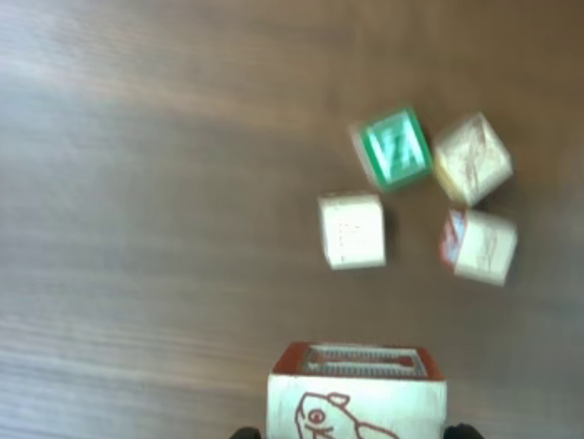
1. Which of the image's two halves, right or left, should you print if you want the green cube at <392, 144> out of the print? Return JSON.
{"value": "left"}
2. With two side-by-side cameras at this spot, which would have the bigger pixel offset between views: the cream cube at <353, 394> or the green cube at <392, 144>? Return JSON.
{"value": "the cream cube"}
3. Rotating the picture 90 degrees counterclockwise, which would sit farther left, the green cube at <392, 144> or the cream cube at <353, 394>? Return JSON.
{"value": "the green cube"}
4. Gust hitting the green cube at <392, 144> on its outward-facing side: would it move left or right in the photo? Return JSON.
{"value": "left"}
